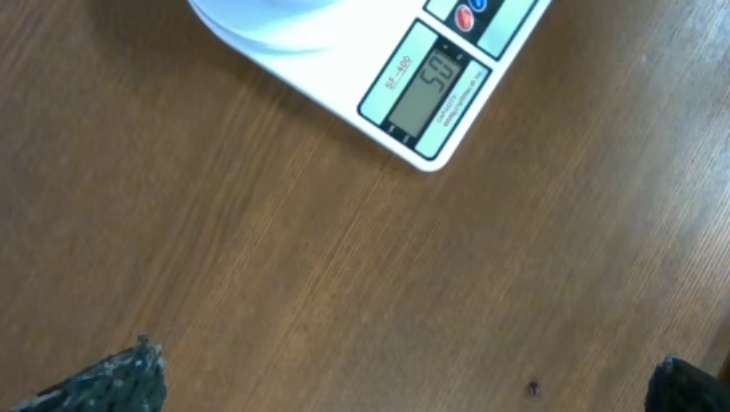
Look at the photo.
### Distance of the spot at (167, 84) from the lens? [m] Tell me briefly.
About 0.342 m.

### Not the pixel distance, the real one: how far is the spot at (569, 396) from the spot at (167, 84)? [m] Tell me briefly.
Straight line: 0.320 m.

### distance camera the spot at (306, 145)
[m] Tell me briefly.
The spot at (306, 145) sits about 0.332 m away.

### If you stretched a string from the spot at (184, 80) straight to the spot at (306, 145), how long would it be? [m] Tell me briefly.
Somewhere around 0.088 m.

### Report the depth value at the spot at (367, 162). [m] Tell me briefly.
I'd say 0.328 m.

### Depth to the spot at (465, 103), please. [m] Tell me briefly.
Somewhere near 0.309 m.

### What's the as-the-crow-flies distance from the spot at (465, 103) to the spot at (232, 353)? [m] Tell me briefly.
About 0.209 m, straight-line.

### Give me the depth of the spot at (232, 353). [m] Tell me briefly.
Somewhere near 0.331 m.

